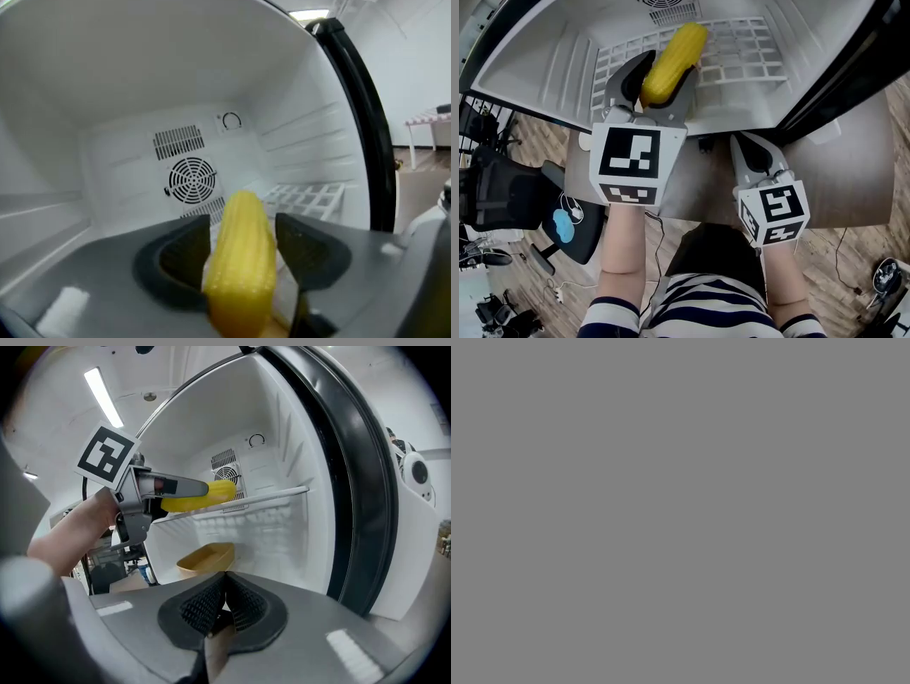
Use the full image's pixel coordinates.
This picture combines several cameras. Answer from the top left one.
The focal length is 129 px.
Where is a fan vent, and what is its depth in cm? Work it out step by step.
Location: (192, 180)
Edges: (168, 180), (215, 180)
Apparent size = 215 − 168 = 47 px
Physical size ≈ 8.5 cm
Depth = focal length × physical size ÷ apparent size = 129 × 8.5 ÷ 47 = 23.3 cm
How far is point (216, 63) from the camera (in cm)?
15.8
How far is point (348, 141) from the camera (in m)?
0.162
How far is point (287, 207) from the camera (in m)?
0.194
